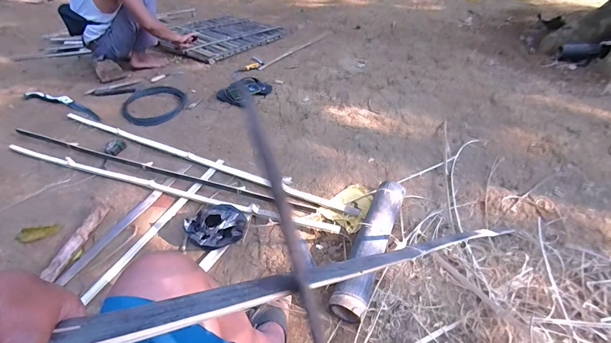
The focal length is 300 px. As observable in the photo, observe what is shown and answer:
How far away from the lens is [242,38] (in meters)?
2.337

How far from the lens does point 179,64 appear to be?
6.501ft

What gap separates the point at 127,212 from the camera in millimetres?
1111

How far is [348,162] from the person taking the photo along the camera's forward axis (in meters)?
1.264

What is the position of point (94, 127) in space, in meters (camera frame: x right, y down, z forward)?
(-1.033, -0.216, 1.481)

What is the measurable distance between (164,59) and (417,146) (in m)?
1.712

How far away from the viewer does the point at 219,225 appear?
92.4cm

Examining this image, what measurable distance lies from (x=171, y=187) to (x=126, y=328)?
112.9 cm

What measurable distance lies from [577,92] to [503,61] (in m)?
0.522

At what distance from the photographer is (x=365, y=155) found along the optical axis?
4.251 ft

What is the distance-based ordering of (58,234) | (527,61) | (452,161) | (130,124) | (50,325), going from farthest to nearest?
(527,61), (130,124), (452,161), (58,234), (50,325)

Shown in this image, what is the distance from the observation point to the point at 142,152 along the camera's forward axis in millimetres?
1335

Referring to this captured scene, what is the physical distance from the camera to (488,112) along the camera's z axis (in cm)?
151.6

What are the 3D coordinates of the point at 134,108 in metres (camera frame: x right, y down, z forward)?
(-0.901, -0.334, 1.593)

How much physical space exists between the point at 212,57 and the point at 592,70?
2.479 metres

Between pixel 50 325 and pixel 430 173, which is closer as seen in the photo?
pixel 50 325

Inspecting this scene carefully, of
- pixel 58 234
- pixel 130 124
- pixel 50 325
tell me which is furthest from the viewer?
pixel 130 124

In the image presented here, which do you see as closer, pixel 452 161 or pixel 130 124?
pixel 452 161

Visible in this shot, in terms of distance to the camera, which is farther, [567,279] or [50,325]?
[567,279]

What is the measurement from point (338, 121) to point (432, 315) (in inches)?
37.81

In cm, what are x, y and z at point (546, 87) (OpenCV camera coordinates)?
(141.2, -49.5, 177.5)

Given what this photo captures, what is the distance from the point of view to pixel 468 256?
917 mm

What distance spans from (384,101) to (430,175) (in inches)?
23.27
